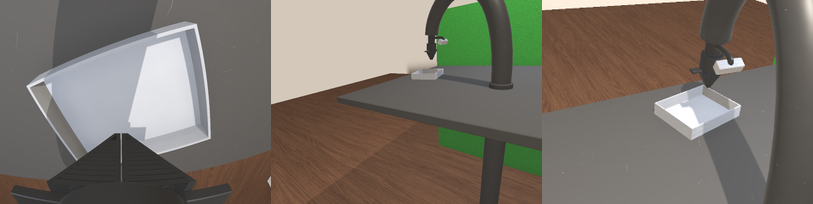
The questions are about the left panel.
**Pixel (68,114) and pixel (237,146): which is further from the camera?**
Pixel (237,146) is further.

**How far from the tray seen at (131,92) is pixel (35,94) in inches?**
Close to 4.7 inches.

**Estimate how far from the lens the tray seen at (131,92) is. Report lengths in inches.**
About 8.4 inches.

**What's the range from the camera to pixel (181,103) in inches?**
Estimated at 8.8 inches.

**What depth would a depth sensor at the camera report for pixel (174,75) in inches?**
Close to 8.0 inches.

**So how far away from us is pixel (75,139) in this picture in inches?**
Roughly 9.4 inches from the viewpoint.

